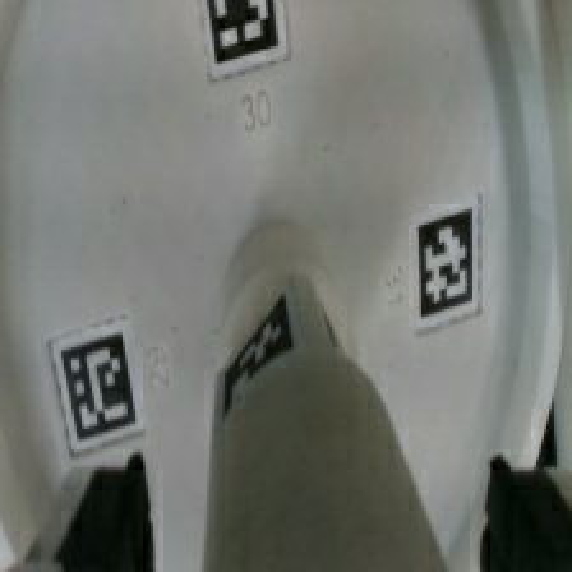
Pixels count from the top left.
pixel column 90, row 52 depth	120mm
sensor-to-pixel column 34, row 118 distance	121mm
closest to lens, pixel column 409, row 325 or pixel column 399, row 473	pixel column 399, row 473
